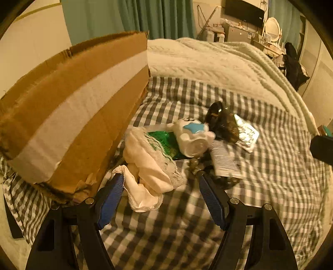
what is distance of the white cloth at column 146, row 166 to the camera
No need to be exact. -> 12 centimeters
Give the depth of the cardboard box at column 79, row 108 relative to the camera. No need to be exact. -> 8 centimeters
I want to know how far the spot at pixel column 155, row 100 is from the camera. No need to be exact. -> 26 centimeters
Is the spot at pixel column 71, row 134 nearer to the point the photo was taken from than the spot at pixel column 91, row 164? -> yes
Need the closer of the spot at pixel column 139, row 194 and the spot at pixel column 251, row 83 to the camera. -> the spot at pixel column 139, row 194
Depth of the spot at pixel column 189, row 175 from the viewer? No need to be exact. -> 15 centimeters
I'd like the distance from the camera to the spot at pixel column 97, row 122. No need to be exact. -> 11 centimeters
